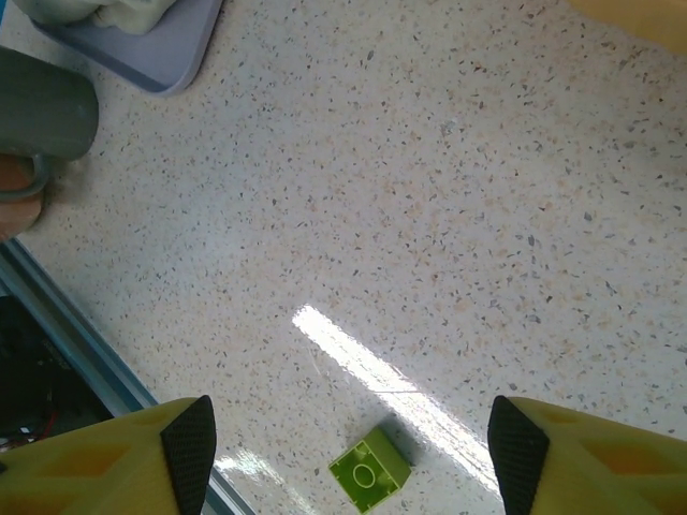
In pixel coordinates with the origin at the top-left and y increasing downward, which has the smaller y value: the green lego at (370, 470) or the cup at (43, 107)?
the cup
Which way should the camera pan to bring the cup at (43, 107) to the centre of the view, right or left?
left
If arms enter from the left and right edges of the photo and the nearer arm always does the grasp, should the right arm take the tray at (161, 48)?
no
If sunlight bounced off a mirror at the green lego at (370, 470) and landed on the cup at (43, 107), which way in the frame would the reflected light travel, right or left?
left
